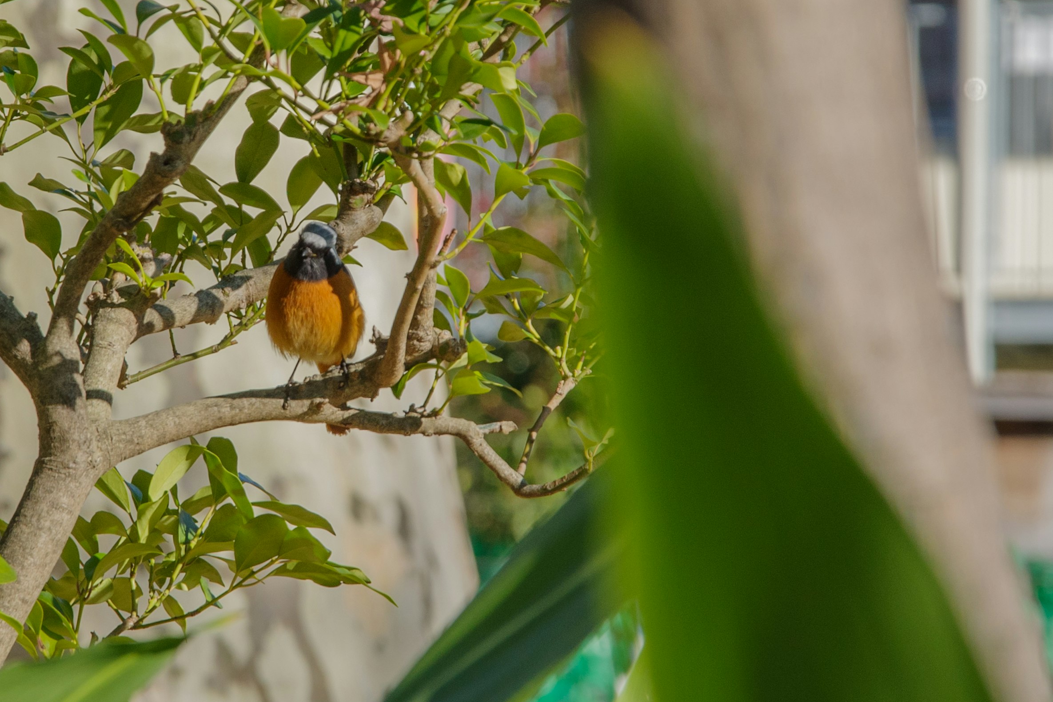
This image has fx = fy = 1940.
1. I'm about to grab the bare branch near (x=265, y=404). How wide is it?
0.02 meters
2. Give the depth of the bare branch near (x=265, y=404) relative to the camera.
1.32 meters
